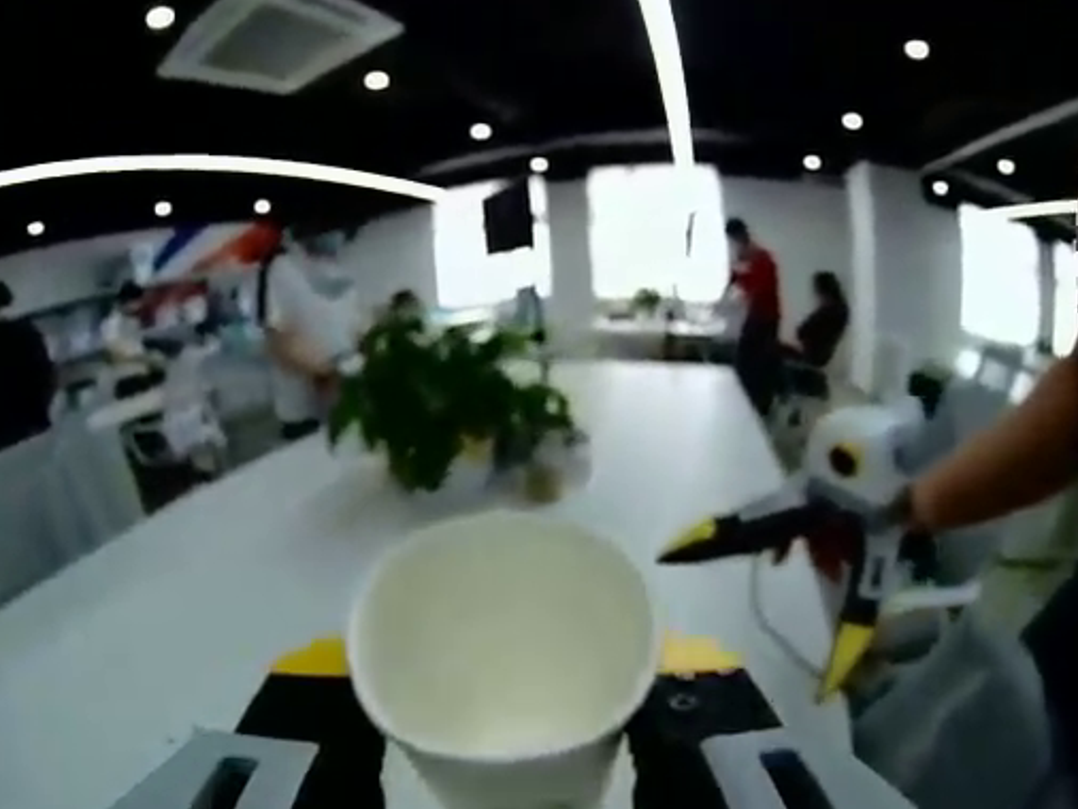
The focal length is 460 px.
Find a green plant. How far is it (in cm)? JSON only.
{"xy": [431, 392], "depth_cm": 62.1}
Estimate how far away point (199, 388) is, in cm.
222.7
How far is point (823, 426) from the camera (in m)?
0.24
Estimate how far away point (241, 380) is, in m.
2.51
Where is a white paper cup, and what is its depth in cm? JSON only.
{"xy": [501, 633], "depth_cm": 10.2}
